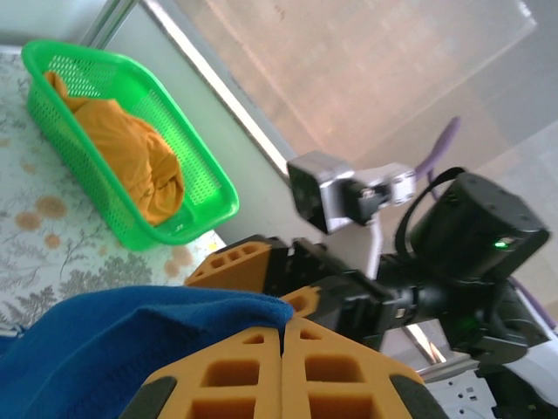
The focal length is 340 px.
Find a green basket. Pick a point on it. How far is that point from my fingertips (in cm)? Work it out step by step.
Where the fingertips would meet: at (282, 337), depth ≈ 9.3 cm
Green basket: at (93, 73), depth ≈ 61.5 cm
Forward = object depth - fingertip depth = 61.5 - 9.3 = 52.2 cm
Right of the fingertips ≈ -33.0 cm
Down from the fingertips ≈ -28.0 cm
Total distance = √(forward² + right² + down²) = √(52.2² + (-33.0)² + (-28.0)²) = 67.8 cm
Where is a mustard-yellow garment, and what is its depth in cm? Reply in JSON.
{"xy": [142, 161], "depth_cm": 57.2}
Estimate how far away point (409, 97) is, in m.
0.641
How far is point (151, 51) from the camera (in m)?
0.769
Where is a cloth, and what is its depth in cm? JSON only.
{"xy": [146, 323], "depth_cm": 10.5}
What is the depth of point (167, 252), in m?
0.600
